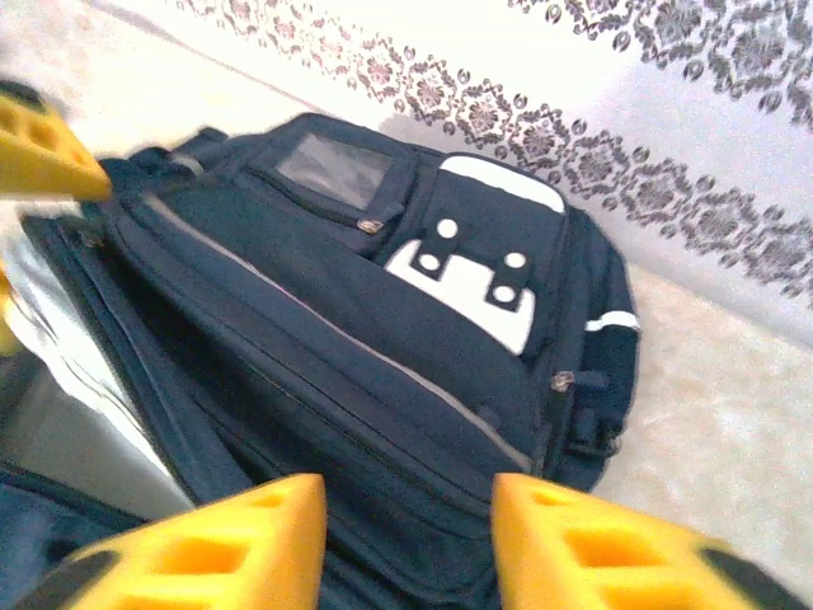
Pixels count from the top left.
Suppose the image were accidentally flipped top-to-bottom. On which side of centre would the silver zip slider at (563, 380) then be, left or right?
Right.
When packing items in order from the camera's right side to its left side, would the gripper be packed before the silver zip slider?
No.
